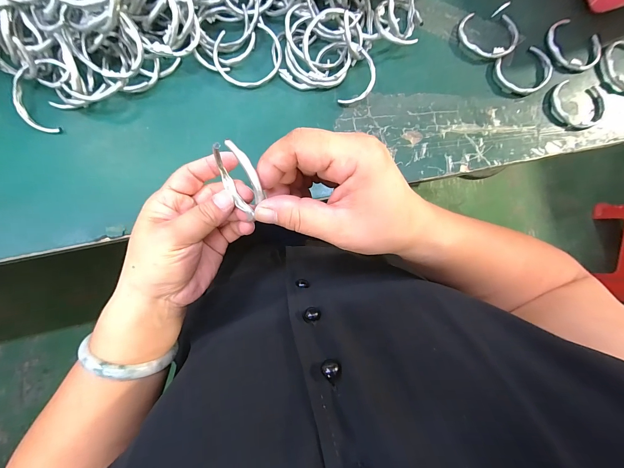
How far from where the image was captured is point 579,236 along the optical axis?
108.0 cm

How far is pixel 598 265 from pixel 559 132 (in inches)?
45.66

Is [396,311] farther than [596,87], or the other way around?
[596,87]

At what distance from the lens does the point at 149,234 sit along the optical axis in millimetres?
197

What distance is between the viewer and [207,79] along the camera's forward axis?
28.9cm

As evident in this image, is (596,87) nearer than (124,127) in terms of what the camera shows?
No

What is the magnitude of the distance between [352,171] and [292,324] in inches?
4.19

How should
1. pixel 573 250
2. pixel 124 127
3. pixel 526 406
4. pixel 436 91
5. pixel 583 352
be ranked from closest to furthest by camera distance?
1. pixel 526 406
2. pixel 583 352
3. pixel 124 127
4. pixel 436 91
5. pixel 573 250

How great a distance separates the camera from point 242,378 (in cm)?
16.4

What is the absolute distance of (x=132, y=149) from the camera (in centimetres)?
27.7

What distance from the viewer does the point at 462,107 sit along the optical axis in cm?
31.4

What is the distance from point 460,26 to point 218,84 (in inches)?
11.01

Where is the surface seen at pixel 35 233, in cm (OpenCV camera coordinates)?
(-26.2, -0.1, 26.4)

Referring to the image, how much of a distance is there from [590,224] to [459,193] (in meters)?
0.552

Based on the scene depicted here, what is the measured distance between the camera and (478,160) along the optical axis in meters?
0.310

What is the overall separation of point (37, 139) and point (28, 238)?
0.312ft

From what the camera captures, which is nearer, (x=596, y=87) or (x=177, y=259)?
(x=177, y=259)

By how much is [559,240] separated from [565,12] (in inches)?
41.43

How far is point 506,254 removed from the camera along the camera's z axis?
229 mm

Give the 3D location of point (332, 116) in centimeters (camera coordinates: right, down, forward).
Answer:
(2.2, -12.6, 29.9)

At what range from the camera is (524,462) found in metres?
0.117

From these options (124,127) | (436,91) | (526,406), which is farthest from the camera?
(436,91)

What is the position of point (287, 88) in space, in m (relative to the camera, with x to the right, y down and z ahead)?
(-0.026, -0.154, 0.296)
